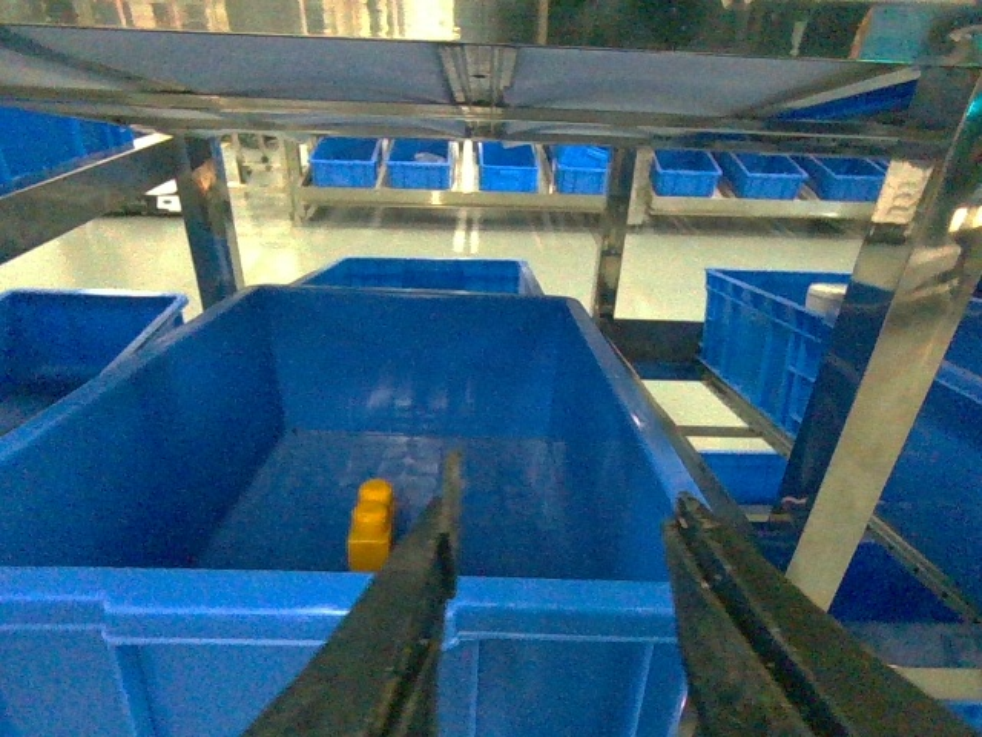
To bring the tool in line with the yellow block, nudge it left.
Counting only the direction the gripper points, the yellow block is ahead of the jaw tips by 27.2 centimeters.
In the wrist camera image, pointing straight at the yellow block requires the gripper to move down.
